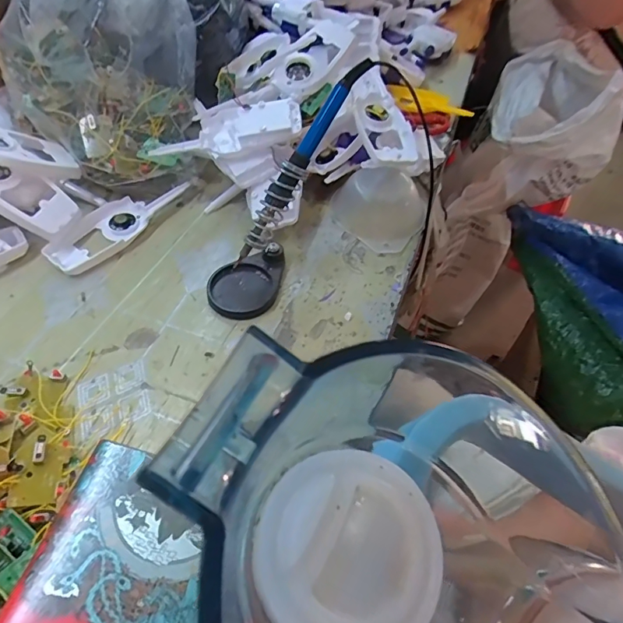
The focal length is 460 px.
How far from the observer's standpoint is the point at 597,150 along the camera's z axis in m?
0.770

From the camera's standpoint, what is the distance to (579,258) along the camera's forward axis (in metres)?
0.819

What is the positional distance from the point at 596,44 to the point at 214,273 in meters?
0.995

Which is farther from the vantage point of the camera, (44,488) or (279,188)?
(279,188)

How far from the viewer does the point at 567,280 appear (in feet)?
2.681

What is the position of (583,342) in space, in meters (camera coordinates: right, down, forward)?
(0.452, 0.051, 0.763)

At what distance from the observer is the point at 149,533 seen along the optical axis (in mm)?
237

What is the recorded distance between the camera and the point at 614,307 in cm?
77.7

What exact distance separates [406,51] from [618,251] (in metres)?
0.490

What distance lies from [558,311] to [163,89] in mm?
704

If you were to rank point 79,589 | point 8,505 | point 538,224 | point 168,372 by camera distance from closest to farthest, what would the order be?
point 79,589 → point 8,505 → point 168,372 → point 538,224

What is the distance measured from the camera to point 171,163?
0.523m

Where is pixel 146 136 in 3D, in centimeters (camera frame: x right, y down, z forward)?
(-19.0, -20.0, 52.6)

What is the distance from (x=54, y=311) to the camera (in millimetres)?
437

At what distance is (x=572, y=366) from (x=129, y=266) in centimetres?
68.9

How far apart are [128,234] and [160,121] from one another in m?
0.151

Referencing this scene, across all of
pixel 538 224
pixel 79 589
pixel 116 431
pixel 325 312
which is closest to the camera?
pixel 79 589

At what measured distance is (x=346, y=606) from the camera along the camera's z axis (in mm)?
68

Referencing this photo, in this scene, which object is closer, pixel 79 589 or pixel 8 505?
pixel 79 589

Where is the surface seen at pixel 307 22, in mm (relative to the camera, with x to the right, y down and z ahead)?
(-6, -376, 599)

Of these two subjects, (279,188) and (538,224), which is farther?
(538,224)

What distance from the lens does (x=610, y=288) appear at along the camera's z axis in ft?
2.597

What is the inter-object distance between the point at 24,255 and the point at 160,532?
36.5cm
